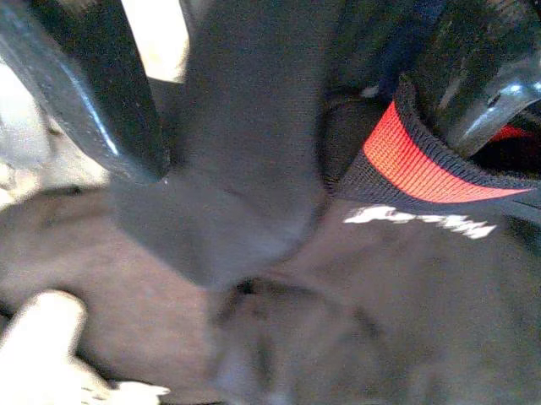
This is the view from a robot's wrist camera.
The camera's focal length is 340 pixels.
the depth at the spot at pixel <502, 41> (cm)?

5.3 cm

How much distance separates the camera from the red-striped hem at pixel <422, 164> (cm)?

7.0 cm

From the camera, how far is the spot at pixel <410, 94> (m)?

0.066 m

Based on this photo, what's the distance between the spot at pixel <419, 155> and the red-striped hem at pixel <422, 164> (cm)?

0.2 cm

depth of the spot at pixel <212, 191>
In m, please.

0.107 m

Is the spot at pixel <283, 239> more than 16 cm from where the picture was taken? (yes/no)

no

